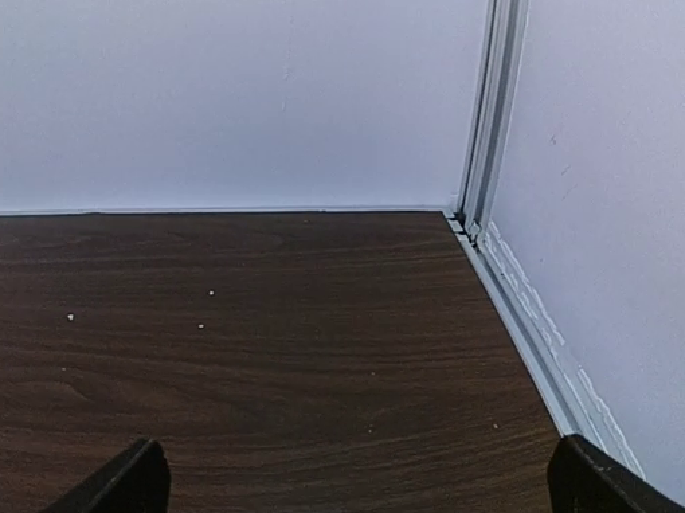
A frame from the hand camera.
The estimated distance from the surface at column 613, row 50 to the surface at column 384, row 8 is 21 cm.
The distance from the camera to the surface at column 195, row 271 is 36 cm.
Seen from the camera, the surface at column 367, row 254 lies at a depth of 40 cm.
